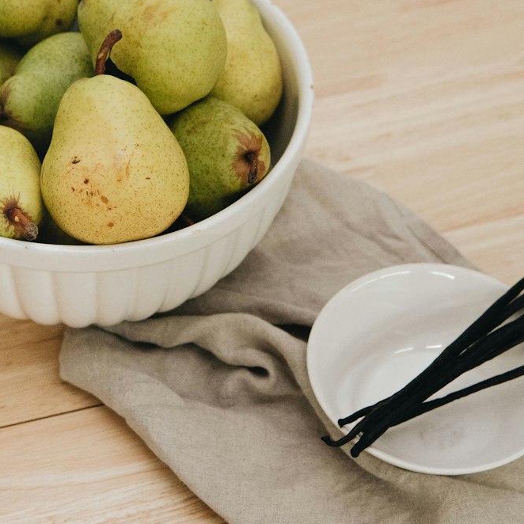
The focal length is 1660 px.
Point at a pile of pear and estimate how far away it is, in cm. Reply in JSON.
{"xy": [76, 89], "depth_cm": 86.1}
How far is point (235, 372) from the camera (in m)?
0.908
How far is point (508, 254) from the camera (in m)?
0.978
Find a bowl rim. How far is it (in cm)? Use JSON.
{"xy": [88, 254], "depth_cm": 83.7}
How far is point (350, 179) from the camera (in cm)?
102.2
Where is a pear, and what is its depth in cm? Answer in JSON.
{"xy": [112, 161], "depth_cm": 82.2}
